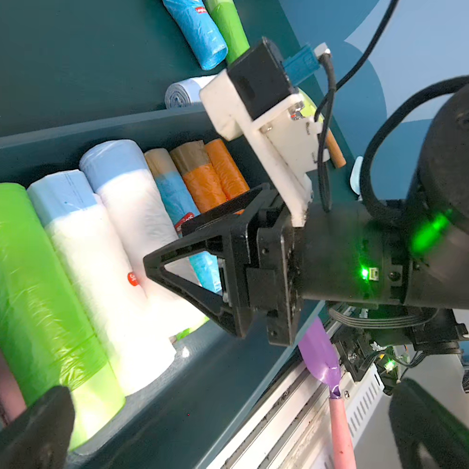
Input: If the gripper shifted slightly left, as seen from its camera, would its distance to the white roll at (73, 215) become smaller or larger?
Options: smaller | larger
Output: smaller
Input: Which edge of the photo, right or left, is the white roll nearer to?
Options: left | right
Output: left
